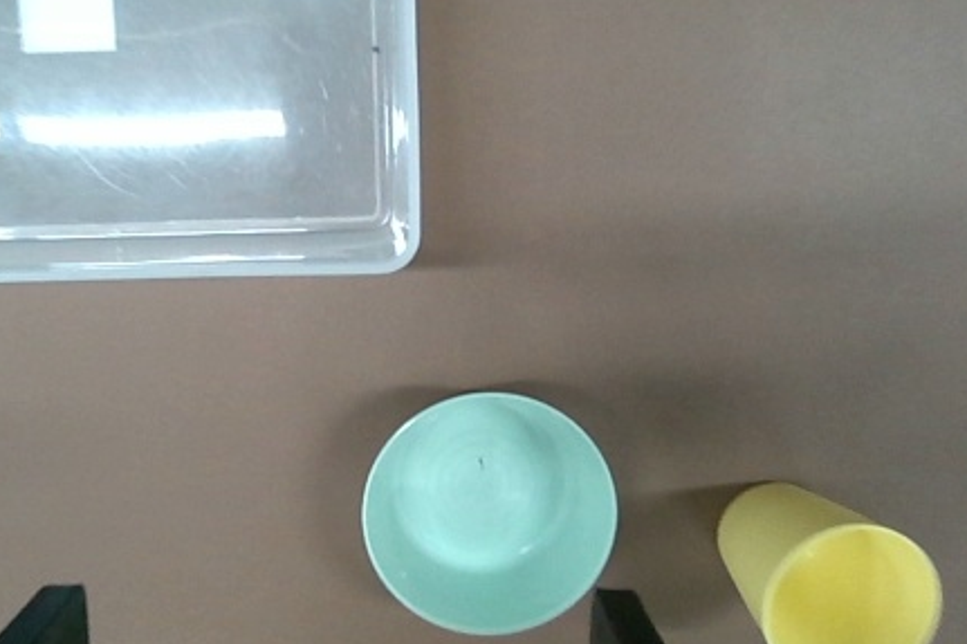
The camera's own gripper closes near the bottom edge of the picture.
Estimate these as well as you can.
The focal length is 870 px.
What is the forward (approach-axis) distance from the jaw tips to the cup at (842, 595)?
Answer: roughly 25.3cm
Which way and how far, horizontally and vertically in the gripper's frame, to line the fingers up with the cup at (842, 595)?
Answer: 23.1cm right, then 10.0cm down
